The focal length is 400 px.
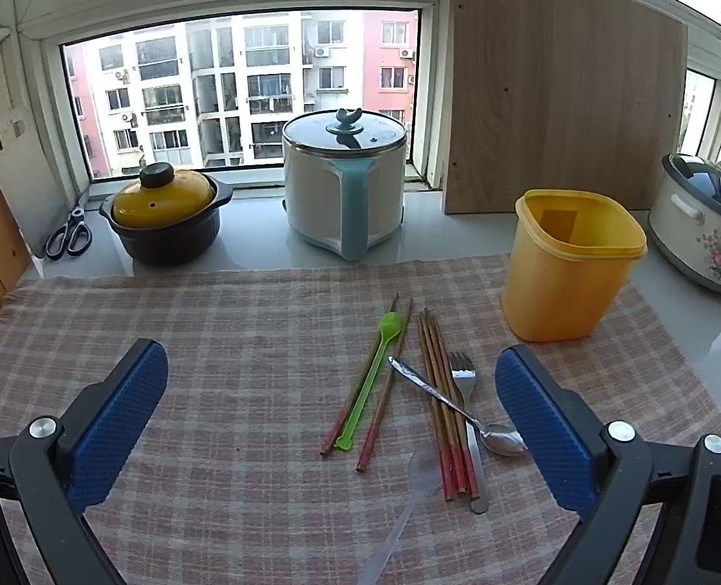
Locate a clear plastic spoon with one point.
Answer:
(401,518)

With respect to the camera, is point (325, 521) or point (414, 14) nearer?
point (325, 521)

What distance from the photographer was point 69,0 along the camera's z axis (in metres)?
0.349

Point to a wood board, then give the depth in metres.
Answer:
(559, 97), 0.528 metres

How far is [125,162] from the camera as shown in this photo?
62.0 cm

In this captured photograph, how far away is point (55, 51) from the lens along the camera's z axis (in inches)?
16.62

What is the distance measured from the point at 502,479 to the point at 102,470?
0.323m

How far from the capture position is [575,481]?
7.2 cm

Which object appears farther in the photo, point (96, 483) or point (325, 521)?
point (325, 521)

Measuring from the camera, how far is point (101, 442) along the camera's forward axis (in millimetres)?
71

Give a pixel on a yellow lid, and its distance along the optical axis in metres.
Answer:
(166, 219), 0.442 metres

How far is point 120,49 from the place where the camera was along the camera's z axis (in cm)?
47.7

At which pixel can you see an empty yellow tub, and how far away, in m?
(571, 274), 0.340 m

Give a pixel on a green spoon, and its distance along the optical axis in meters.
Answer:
(370, 373), 0.387 meters

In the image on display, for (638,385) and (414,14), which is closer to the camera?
(638,385)

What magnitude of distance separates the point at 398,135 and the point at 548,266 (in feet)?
0.842

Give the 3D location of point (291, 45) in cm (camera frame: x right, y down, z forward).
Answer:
(-10.6, -39.1, 53.7)

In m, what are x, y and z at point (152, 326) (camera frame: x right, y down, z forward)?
(-0.238, 0.046, 0.415)

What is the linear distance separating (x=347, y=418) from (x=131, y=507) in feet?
0.694

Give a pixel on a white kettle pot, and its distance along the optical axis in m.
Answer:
(346, 184), 0.427 m

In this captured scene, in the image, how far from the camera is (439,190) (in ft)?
2.236

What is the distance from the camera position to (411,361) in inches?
15.91

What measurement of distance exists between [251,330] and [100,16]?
518mm
